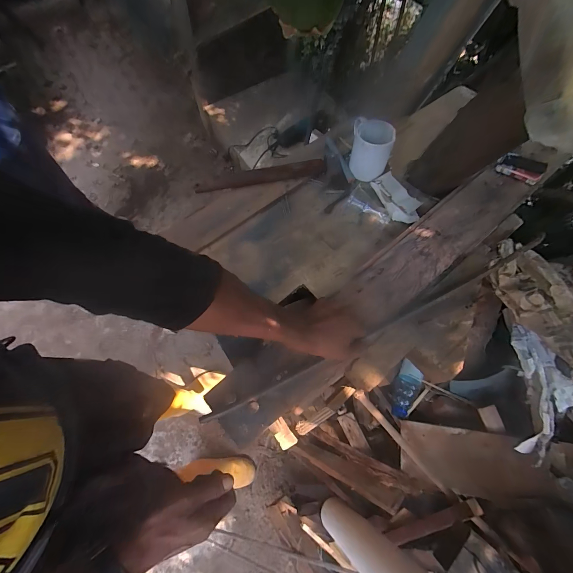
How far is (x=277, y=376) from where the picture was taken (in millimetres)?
434

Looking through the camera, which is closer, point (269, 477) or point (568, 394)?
point (568, 394)

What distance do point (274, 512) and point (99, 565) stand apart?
69.8 cm

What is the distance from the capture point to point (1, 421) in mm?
222

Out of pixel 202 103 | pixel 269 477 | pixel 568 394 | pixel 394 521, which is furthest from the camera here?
pixel 202 103

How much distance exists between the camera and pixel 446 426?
0.72 m

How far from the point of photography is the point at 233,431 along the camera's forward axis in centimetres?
41.9

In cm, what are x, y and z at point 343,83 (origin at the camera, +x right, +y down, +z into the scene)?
(27.7, -98.7, 141.3)

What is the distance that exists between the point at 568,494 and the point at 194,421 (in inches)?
43.39

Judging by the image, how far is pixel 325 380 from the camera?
0.46 metres

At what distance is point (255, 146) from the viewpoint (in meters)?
1.36

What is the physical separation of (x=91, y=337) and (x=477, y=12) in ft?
5.63

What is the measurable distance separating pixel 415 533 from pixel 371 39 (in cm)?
178.3

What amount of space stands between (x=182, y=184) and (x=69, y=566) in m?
1.52

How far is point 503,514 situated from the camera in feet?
2.12

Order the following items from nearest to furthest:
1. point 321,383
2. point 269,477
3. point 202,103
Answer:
1. point 321,383
2. point 269,477
3. point 202,103

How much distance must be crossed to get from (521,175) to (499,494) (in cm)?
70.3

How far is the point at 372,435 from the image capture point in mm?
834

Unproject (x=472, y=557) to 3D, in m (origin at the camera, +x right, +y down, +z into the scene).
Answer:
(0.321, 0.469, 0.502)

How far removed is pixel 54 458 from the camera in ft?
0.98

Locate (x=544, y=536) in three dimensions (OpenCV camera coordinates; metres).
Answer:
(0.516, 0.500, 0.579)

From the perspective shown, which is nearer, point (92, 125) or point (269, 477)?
point (269, 477)

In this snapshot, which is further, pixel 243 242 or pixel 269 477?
pixel 269 477
